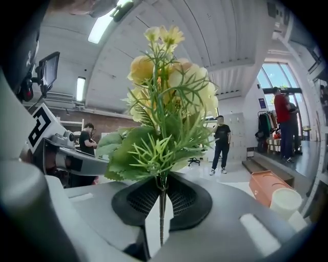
<question>Say the depth of pixel (108, 127). (in m)</question>
<answer>approximately 3.47 metres</answer>
<question>How much further from the camera does pixel (205, 163) appear to be than pixel (206, 173), in m?</question>
<answer>approximately 0.77 metres</answer>
<question>Work out how far pixel (124, 96) is from the camera's viewpoint. (in m)</question>
<answer>approximately 2.71 metres</answer>
<question>From where this photo was taken, how far away is pixel (126, 95), in m?</question>
<answer>approximately 2.66 metres</answer>
<question>Find the depth of pixel (222, 88). (in m)</question>
<answer>approximately 2.36 metres</answer>
